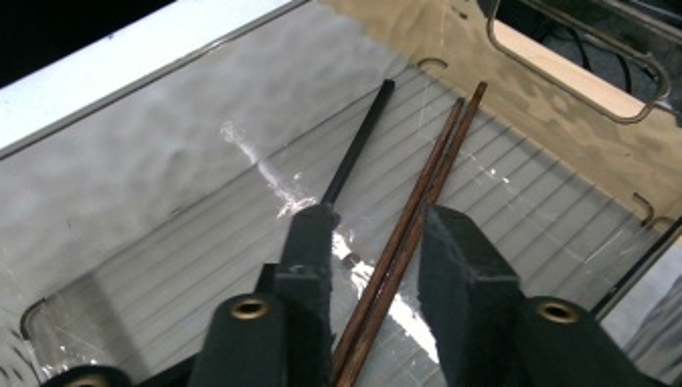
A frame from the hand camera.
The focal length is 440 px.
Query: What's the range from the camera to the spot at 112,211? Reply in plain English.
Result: The depth is 18.6 cm.
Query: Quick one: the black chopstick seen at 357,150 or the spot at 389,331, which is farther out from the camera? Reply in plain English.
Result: That would be the black chopstick seen at 357,150.
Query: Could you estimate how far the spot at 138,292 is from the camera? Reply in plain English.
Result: Roughly 19.1 cm.
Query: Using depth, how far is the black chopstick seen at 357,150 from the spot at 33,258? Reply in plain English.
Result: Looks like 15.1 cm.
